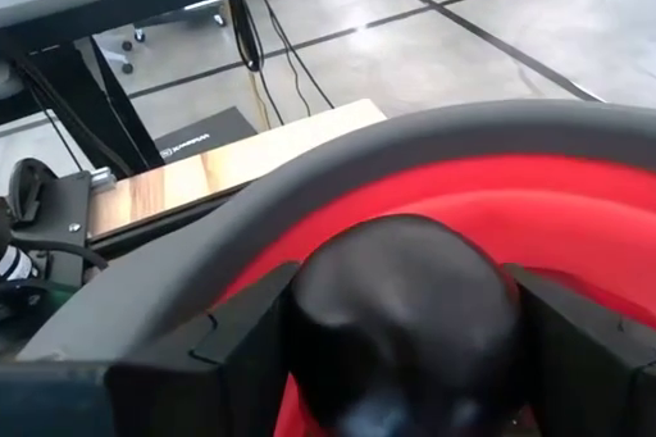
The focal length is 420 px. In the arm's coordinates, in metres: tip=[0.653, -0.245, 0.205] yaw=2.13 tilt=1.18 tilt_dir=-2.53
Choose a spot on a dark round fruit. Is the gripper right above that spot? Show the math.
Dark round fruit: at (399, 314)
Spot straight below the gripper: (400, 279)
Gap right in the image: about -0.001 m
Gap up in the image: about -0.022 m
Image right, in the arm's axes = (cos(yaw), sin(yaw)) = (cos(2.13), sin(2.13)) = (-0.531, 0.848)
Image up, in the arm's axes = (-sin(yaw), cos(yaw)) = (-0.848, -0.531)
Move = gap right * image right + gap up * image up = -0.001 * (-0.531, 0.848) + (-0.022) * (-0.848, -0.531) = (0.019, 0.011) m
Target = tip + move = (0.653, -0.245) + (0.019, 0.011) = (0.672, -0.234) m
Distance to move = sqrt(0.019^2 + 0.011^2) = 0.022 m
Lined up (within 0.02 m)? 0.022 >= 0.02, so no
